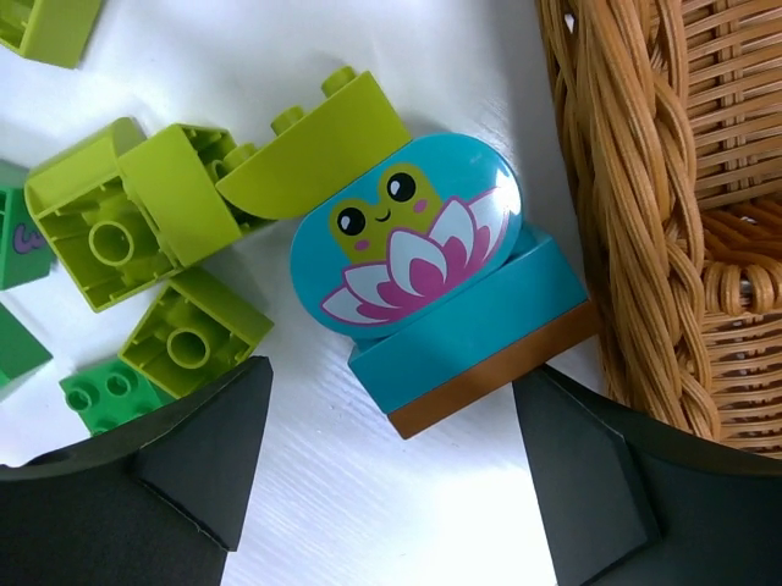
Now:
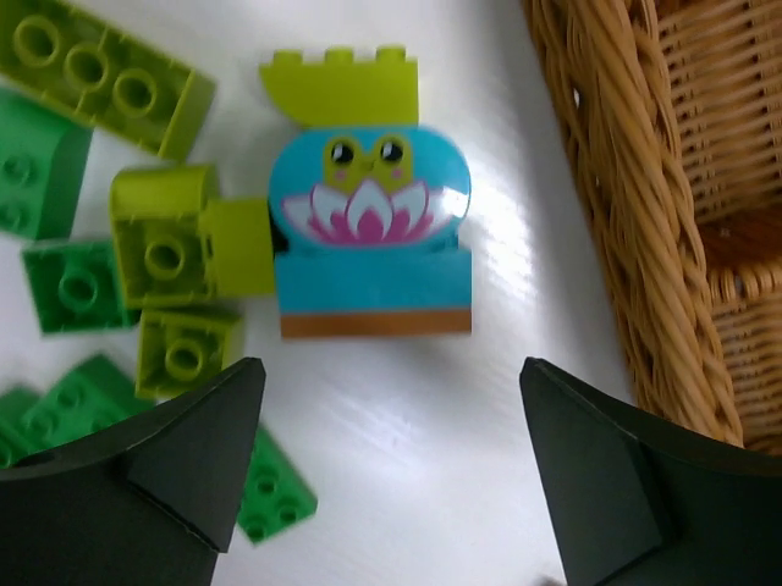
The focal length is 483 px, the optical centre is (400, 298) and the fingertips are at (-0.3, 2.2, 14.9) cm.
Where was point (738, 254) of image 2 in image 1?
[757, 249]
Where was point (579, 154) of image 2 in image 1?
[566, 99]
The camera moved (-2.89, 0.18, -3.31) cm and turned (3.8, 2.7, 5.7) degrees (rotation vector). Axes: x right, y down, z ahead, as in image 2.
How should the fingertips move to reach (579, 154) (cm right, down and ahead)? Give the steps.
Match in image 1: (566, 99)
Lens distortion: small
Without the rotation = (566, 99) rotated by (-3.8, -2.7, -5.7) degrees = (519, 124)
Disparity in x = 519 - 579 = -60 px
Pixels from centre = 519 - 400 = 119 px
Depth = (focal length · move right - pixels from centre · move ahead) / disparity = (483 · (-2.89) - 119 · (-3.31)) / (-60) = (-1395.87 - (-393.89)) / (-60) = -1001.98 / (-60) = 16.7 cm
Right of the camera = (x - centre x) · depth / focal length = (579 - 400) · 16.7 / 483 = 6.2 cm
Down from the camera = (y - centre y) · depth / focal length = (154 - 298) · 16.7 / 483 = -5.0 cm
Offset = (right, down, depth) - fingertips = (6.2, -5.0, 16.7) - (-0.3, 2.2, 14.9) = (6.5, -7.2, 1.8) cm
Between the fingers? no
